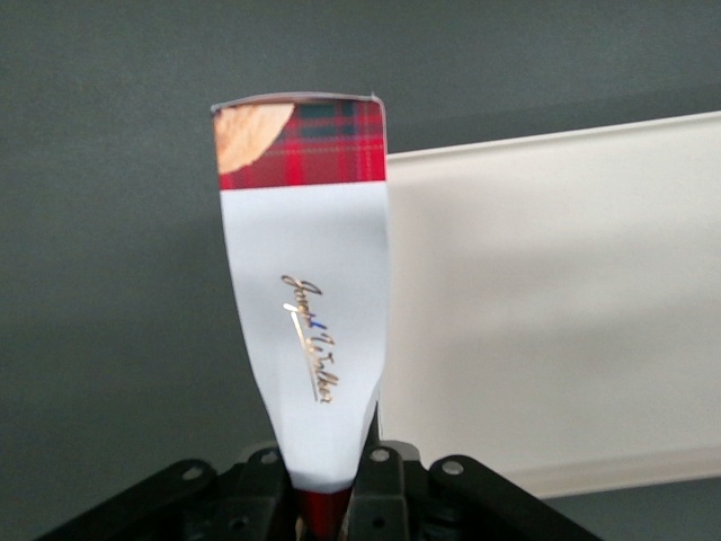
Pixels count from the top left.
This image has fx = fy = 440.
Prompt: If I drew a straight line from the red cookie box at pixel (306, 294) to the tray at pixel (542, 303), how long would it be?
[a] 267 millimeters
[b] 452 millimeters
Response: [a]

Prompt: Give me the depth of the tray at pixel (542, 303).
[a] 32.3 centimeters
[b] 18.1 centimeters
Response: [a]

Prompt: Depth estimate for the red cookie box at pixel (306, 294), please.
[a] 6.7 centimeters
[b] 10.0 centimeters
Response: [b]

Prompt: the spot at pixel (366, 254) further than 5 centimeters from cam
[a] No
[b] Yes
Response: [b]

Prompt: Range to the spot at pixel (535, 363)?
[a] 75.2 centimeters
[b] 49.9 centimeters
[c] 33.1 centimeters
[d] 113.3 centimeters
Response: [c]

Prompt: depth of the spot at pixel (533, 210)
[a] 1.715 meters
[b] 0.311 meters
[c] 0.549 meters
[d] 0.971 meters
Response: [b]

